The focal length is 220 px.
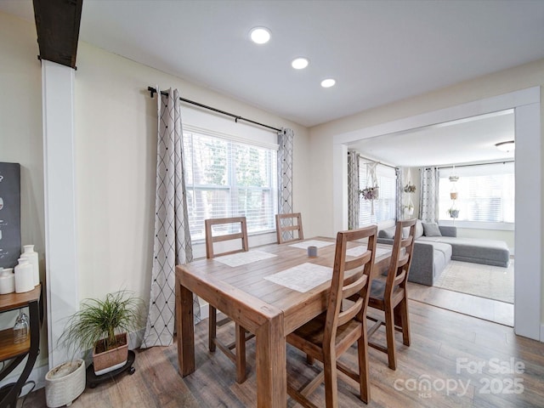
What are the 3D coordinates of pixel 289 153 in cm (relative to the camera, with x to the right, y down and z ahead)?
(26, -75, 321)

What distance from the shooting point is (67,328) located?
1578 millimetres

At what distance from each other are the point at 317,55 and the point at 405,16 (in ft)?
2.14

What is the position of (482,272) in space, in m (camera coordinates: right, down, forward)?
(3.83, 1.25, 3.92)

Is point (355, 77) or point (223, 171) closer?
point (355, 77)

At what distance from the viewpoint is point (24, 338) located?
1.28 m

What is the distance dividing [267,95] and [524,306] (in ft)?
11.1

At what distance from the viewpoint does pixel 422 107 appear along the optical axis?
2.57 meters

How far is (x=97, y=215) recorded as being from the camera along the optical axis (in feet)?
5.82

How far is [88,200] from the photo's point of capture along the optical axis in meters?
1.74

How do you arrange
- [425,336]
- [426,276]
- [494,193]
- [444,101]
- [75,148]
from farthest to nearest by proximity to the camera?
[494,193] → [426,276] → [444,101] → [425,336] → [75,148]

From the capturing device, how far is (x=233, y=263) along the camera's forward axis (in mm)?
1696

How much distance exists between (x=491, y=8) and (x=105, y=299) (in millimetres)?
3525

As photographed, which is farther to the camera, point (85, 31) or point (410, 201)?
point (410, 201)

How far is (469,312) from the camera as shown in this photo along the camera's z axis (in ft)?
8.13

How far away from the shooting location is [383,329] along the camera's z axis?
2.17 m

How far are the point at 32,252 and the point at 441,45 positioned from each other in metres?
3.35

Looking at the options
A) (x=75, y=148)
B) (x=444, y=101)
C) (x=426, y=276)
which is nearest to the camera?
(x=75, y=148)

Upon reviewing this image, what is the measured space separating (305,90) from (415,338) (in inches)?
109

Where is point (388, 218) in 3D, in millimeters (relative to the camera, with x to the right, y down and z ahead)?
(3325, 426, 6168)

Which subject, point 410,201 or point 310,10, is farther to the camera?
point 410,201

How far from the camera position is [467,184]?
634 cm

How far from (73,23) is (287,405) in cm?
259
